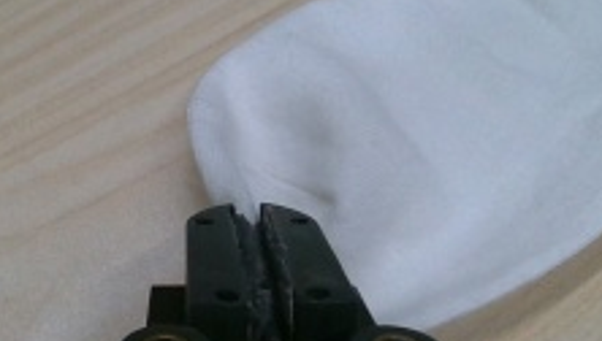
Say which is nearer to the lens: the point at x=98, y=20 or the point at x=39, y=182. the point at x=39, y=182
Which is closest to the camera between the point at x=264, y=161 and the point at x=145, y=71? the point at x=264, y=161
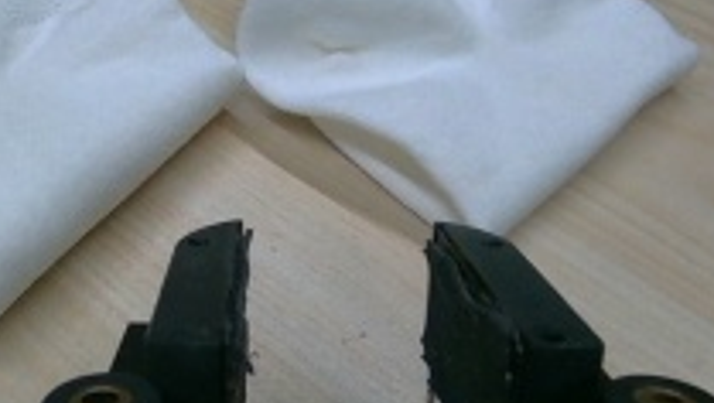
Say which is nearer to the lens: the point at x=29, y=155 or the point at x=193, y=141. the point at x=29, y=155
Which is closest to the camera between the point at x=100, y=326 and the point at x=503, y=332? the point at x=503, y=332
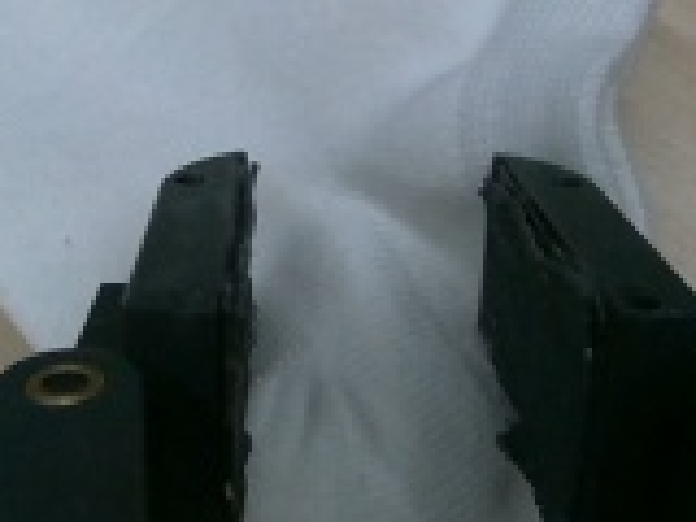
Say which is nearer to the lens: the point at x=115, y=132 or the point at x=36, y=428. the point at x=36, y=428
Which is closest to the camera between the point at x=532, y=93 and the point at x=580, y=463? the point at x=580, y=463
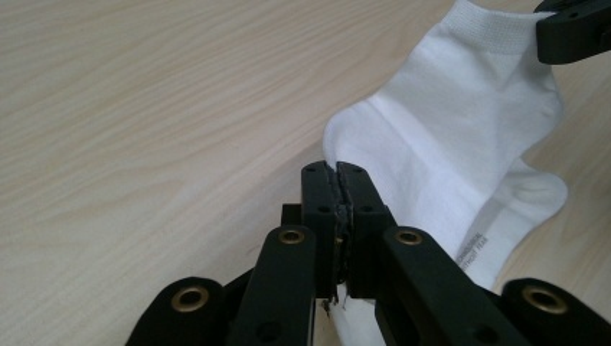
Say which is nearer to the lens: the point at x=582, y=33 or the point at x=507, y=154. the point at x=582, y=33
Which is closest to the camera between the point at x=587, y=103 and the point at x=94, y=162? the point at x=94, y=162
